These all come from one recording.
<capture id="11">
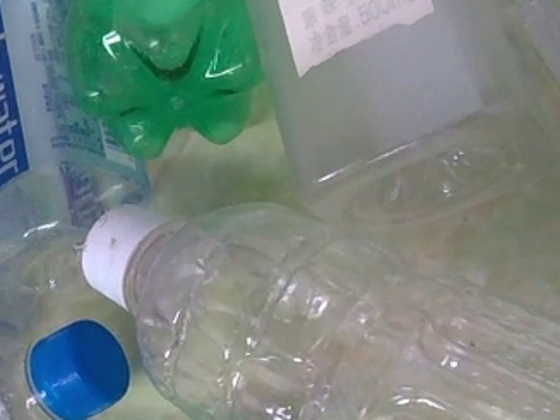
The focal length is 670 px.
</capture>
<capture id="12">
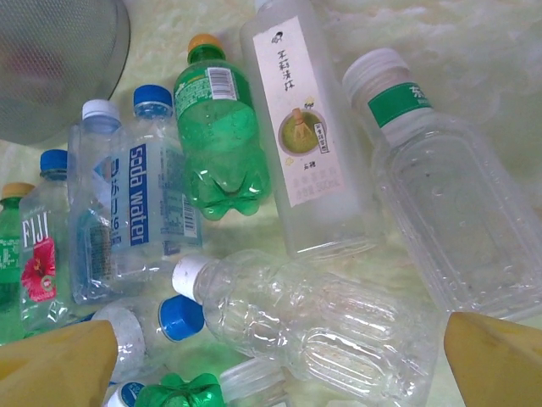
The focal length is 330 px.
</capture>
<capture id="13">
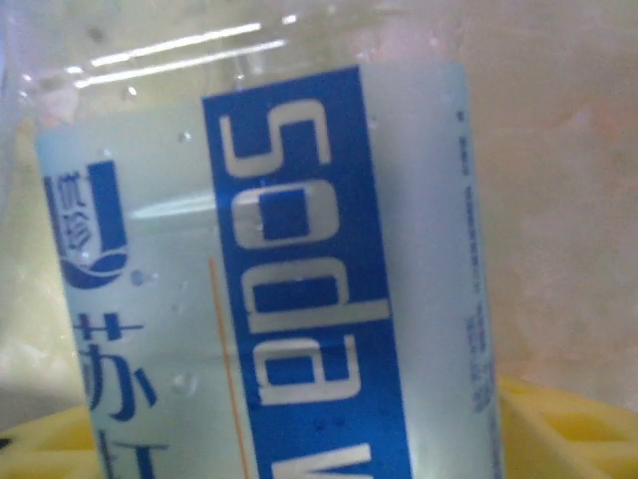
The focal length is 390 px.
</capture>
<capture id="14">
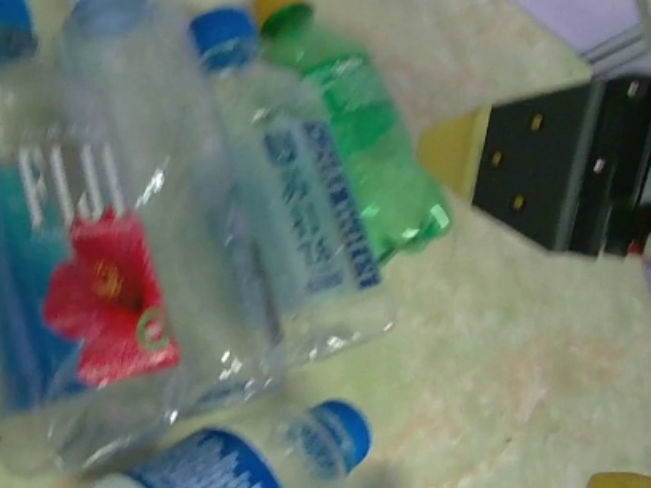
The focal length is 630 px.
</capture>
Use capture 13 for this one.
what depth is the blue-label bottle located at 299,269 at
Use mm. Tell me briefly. Depth: 51 millimetres.
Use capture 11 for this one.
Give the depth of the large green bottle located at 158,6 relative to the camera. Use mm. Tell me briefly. Close to 192 millimetres.
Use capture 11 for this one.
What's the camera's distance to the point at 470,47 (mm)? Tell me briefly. The point at 470,47 sits about 147 millimetres away.
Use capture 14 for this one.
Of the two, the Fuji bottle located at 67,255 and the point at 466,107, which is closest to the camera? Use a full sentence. It looks like the Fuji bottle located at 67,255 is nearer.
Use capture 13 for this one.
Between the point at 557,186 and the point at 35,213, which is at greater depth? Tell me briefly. I think the point at 35,213.
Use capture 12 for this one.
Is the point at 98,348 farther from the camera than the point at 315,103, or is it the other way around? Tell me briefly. The point at 315,103 is more distant.
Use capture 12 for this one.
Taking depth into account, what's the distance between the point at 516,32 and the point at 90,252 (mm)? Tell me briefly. They're about 336 millimetres apart.
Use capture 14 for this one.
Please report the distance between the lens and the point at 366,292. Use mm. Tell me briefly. About 264 millimetres.
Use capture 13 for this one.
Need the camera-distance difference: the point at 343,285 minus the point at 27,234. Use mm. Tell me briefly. Approximately -60 millimetres.
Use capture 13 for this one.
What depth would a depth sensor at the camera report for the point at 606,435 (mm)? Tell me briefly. 63 millimetres, roughly.
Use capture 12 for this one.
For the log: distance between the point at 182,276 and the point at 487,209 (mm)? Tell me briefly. Around 181 millimetres.
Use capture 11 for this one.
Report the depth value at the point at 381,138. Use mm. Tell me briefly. Roughly 150 millimetres from the viewpoint.
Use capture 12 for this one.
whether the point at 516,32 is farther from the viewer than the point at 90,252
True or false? False.
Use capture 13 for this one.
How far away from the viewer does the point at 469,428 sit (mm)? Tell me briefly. Roughly 55 millimetres from the viewpoint.
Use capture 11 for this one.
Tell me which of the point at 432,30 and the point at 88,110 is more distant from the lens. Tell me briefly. The point at 88,110 is deeper.
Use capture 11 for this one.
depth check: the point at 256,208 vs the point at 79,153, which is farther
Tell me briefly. The point at 79,153, it's more distant.
